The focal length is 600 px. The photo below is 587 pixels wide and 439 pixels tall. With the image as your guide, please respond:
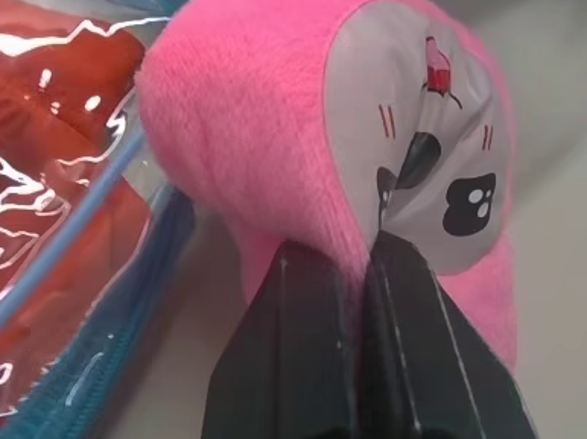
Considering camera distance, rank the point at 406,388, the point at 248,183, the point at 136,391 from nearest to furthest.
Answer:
the point at 406,388 → the point at 248,183 → the point at 136,391

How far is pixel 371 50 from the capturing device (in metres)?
0.091

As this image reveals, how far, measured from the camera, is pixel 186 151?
0.092 m

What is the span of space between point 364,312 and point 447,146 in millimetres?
48

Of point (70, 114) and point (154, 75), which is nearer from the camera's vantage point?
point (154, 75)

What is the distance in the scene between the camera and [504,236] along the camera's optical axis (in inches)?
4.97

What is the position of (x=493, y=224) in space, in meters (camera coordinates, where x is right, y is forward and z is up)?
(0.041, 0.122, -0.001)

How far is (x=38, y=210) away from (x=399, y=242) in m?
0.079

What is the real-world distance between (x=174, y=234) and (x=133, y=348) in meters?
0.026

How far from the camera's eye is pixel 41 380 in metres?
0.113

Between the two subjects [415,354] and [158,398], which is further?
[158,398]

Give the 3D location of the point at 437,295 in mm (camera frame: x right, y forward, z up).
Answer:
(17, 73, -9)

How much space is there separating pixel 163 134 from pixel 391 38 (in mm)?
40

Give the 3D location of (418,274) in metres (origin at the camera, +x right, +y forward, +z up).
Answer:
(0.016, 0.076, -0.007)

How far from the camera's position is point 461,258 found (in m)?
0.120

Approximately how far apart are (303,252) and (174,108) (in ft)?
0.103

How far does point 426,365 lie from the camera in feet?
0.211

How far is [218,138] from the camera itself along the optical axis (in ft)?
0.286

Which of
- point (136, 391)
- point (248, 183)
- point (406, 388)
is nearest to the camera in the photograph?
point (406, 388)

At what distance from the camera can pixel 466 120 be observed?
112 mm

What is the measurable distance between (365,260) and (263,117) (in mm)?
24

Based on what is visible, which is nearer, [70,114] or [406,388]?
[406,388]

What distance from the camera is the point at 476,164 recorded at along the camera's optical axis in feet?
0.381
